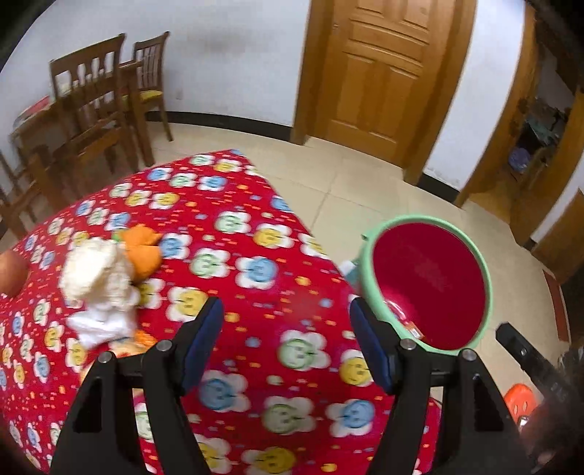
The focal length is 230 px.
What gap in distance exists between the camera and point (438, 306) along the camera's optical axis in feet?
1.24

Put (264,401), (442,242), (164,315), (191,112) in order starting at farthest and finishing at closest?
(191,112), (442,242), (164,315), (264,401)

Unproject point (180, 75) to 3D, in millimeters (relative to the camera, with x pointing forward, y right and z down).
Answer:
(1367, -936, -1437)

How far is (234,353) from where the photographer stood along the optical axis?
0.529ft

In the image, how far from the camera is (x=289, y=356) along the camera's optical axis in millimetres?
165

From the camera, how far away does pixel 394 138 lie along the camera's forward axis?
1.44 metres

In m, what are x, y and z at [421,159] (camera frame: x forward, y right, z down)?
(1.266, 0.903, -0.564)

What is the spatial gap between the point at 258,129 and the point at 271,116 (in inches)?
6.03

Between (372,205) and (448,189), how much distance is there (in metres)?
0.72

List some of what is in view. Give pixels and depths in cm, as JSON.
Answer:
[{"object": "wooden door", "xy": [380, 73], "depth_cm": 112.3}]

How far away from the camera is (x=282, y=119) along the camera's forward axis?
147.9cm

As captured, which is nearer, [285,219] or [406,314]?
[285,219]

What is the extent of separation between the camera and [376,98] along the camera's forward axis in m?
1.27

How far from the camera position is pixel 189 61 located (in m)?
1.26

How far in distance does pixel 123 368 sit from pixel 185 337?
0.03 metres

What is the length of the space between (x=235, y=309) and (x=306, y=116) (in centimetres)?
158.2

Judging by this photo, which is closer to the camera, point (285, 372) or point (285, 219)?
point (285, 372)

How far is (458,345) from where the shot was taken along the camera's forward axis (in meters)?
0.25
